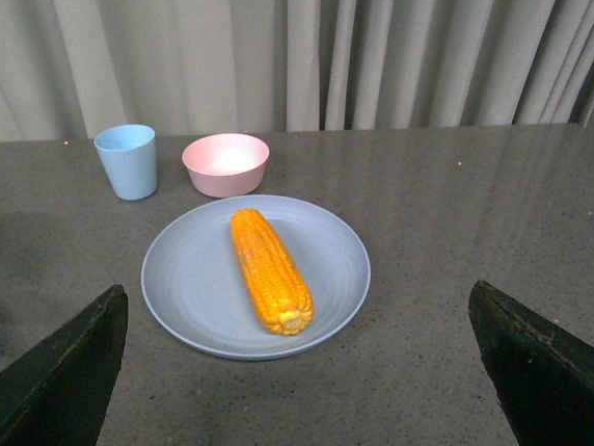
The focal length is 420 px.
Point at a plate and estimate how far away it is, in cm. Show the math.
Location: (194, 289)
Opposite edges: (141, 277), (370, 277)
Size in pixels = 370 − 141 = 229 px
Actual size ≈ 21.7 cm
Distance = focal length × actual size ÷ size in pixels = 420 × 21.7 ÷ 229 = 39.8 cm
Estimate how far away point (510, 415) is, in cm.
8.6
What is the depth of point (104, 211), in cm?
53.4
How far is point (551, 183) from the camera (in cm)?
57.5
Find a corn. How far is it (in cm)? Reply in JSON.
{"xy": [279, 292], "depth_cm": 35.0}
